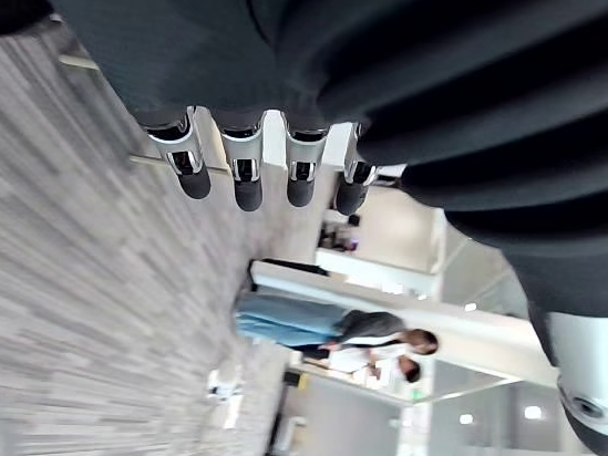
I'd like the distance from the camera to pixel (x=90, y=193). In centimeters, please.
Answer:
About 95.1 cm.
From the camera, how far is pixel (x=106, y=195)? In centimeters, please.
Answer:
I'd say 100.0 cm.
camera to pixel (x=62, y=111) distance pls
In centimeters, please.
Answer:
85.2 cm from the camera.
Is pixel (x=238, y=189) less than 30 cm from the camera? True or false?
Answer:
true
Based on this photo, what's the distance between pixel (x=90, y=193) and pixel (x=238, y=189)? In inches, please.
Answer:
They're about 37.3 in apart.
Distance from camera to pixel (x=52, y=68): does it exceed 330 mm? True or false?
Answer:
true
